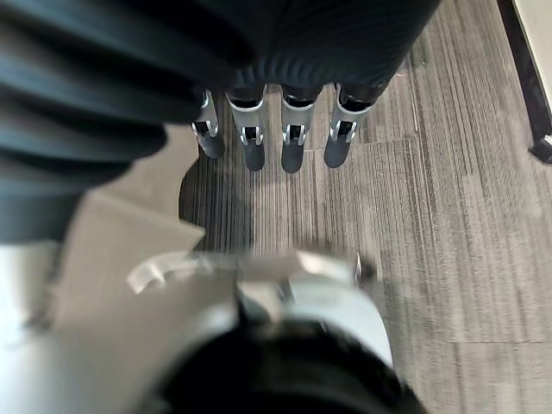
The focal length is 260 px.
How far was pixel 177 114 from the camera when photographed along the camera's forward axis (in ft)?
0.206

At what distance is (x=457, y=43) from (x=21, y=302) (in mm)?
957

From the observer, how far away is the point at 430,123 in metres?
0.639

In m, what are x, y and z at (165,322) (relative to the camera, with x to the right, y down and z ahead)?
(-0.083, 0.084, 0.209)

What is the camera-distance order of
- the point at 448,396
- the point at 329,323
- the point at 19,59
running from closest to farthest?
the point at 19,59, the point at 329,323, the point at 448,396

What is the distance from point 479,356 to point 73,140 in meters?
0.715

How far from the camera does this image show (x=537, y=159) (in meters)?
0.571

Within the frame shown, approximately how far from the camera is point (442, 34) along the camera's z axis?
2.227ft

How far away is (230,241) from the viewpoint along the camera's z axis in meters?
0.672

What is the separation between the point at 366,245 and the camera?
60.9 centimetres

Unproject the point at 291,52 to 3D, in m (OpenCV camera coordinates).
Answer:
(0.005, -0.038, 0.061)

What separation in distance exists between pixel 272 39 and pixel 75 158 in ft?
0.183

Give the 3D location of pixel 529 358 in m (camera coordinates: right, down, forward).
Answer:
(0.510, 0.277, 0.497)

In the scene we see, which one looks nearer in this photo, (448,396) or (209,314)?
(209,314)

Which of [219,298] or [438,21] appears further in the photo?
[438,21]

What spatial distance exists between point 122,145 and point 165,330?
7.03 inches

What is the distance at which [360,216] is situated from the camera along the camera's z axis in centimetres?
62.6

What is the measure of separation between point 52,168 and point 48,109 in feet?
0.092

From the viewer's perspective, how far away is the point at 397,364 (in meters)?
0.540

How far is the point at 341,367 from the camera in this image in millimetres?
153

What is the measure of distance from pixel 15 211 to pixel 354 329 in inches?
7.53

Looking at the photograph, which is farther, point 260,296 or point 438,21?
point 438,21

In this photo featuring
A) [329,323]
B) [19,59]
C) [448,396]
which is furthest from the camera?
[448,396]
